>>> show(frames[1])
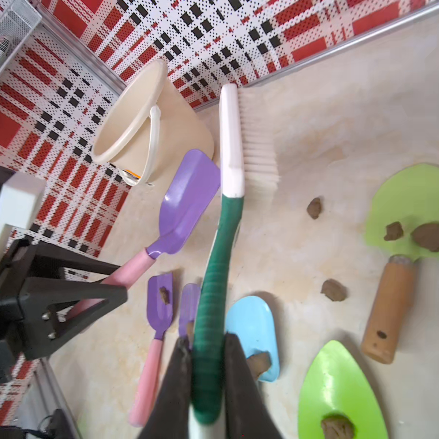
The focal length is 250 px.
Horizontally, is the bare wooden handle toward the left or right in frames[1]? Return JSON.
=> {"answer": "right"}
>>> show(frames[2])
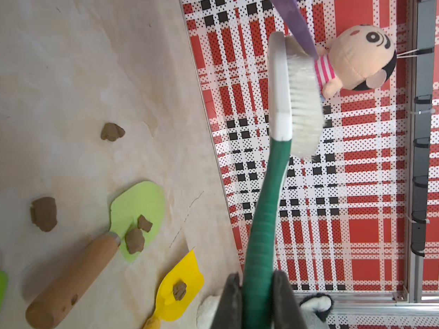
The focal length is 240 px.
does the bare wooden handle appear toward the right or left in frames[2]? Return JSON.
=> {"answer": "left"}
